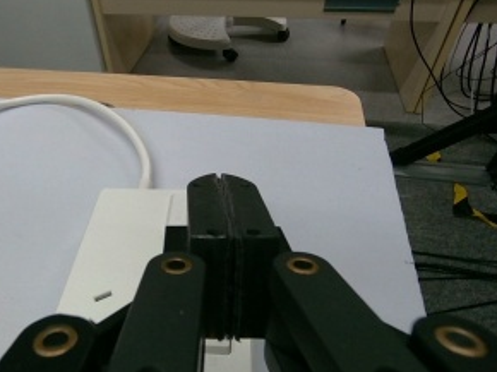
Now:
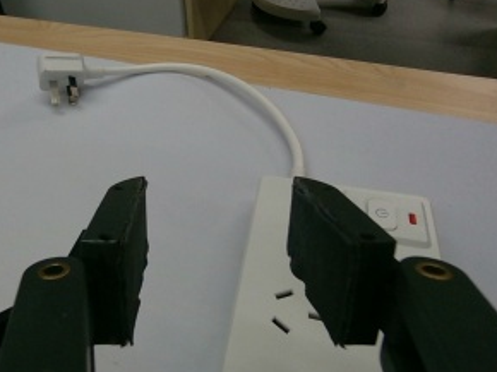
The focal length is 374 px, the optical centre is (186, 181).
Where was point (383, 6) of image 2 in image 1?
[285, 32]
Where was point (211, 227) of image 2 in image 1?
[61, 244]
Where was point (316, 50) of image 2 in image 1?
[230, 76]
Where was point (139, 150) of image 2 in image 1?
[0, 179]
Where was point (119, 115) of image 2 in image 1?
out of view
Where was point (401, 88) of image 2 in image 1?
[258, 100]
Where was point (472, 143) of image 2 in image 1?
[303, 141]
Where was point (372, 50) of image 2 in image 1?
[280, 72]
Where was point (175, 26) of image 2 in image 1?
[92, 62]
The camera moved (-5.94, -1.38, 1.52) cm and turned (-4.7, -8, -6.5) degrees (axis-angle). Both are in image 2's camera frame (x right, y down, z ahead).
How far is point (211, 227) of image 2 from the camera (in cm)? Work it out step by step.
Match in image 1: (61, 244)
Lens distortion: small
Corrected for the turn = (61, 244) rotated by (4.7, 8, 6.5) degrees = (113, 200)
Shift in x = 113 − 211 = -98 px
Pixels from centre = 113 − 186 = -73 px
Depth = (focal length × move right − pixels from centre × move ahead) / shift = (374 × (-5.94) − (-73) × 1.52) / (-98) = (-2221.56 − (-110.96)) / (-98) = -2110.6 / (-98) = 21.5 cm
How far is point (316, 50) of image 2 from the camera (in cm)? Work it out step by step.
Match in image 1: (230, 76)
Lens distortion: small
Corrected for the turn = (230, 76) rotated by (4.7, 8, 6.5) degrees = (300, 48)
Shift in x = 300 − 316 = -16 px
Pixels from centre = 300 − 186 = 114 px
Depth = (focal length × move right − pixels from centre × move ahead) / shift = (374 × (-5.94) − 114 × 1.52) / (-16) = (-2221.56 − 173.28) / (-16) = -2394.84 / (-16) = 149.7 cm
